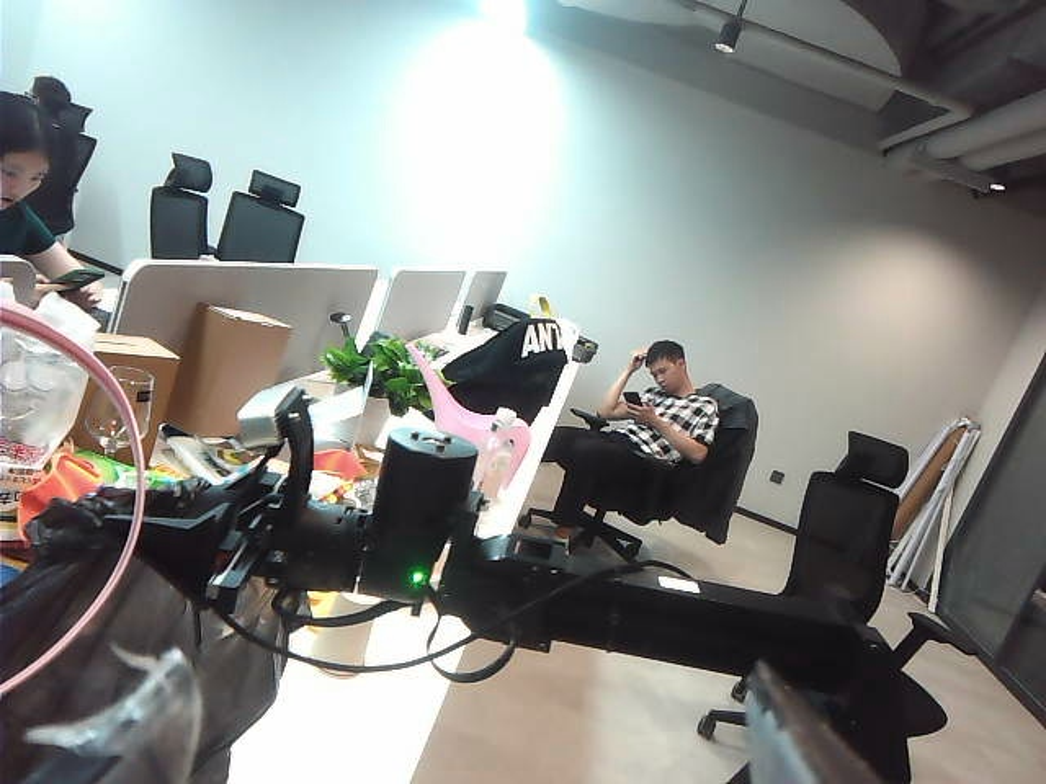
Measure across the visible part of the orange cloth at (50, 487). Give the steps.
Physical span ≈ 10.1 cm
Opposite edges: (18, 510), (89, 462)
Span in pixels = √((89 − 18)² + (510 − 462)²) = 86 px
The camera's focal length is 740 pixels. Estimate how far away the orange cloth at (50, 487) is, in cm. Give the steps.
Distance = focal length × physical span ÷ span in pixels = 740 × 10.1 ÷ 86 = 86.9 cm
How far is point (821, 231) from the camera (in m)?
4.93
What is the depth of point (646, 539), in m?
4.16
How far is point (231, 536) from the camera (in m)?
0.46
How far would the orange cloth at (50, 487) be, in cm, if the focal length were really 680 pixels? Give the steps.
Distance = focal length × physical span ÷ span in pixels = 680 × 10.1 ÷ 86 = 79.9 cm
